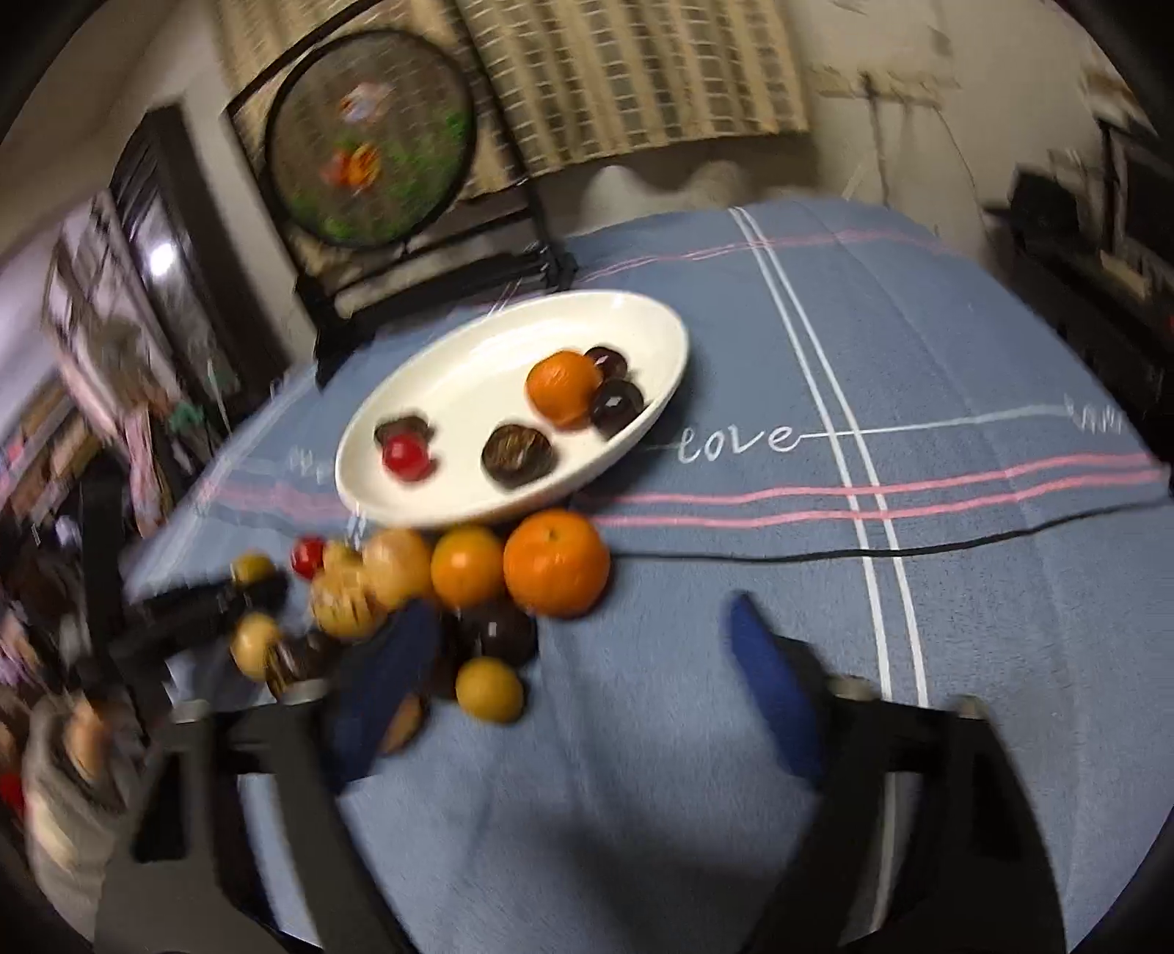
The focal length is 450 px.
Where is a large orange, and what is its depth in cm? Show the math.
Location: (557, 561)
Endpoints: (502, 554), (610, 571)
Size in pixels = √((610 − 502)² + (571 − 554)²) = 109 px
Actual size ≈ 4.5 cm
Depth = focal length × actual size ÷ size in pixels = 450 × 4.5 ÷ 109 = 18.6 cm
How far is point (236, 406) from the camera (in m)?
1.378
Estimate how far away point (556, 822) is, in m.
0.121
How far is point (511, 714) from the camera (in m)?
0.154
